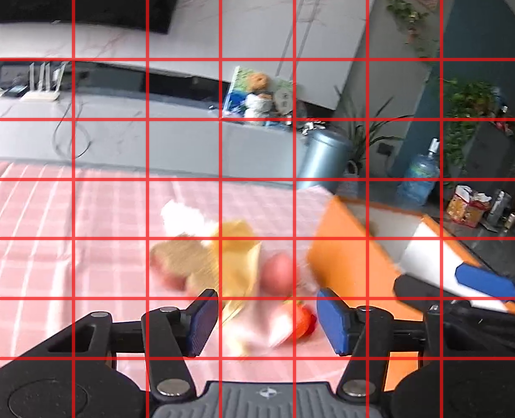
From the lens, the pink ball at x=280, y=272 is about 37 centimetres away.
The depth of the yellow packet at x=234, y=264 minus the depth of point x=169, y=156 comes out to -122 centimetres.
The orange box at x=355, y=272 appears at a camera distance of 37 centimetres.
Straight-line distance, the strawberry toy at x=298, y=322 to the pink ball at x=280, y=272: 7 centimetres.
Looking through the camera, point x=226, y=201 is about 59 centimetres away.
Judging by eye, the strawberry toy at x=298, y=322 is 31 centimetres from the camera.
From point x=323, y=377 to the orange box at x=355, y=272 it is 13 centimetres.
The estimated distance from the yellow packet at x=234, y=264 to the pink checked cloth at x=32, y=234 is 28 centimetres.
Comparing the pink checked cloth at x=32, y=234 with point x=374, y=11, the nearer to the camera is the pink checked cloth at x=32, y=234.
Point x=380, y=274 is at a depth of 32 centimetres.
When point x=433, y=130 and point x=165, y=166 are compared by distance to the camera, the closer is point x=165, y=166.
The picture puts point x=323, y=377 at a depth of 30 centimetres.
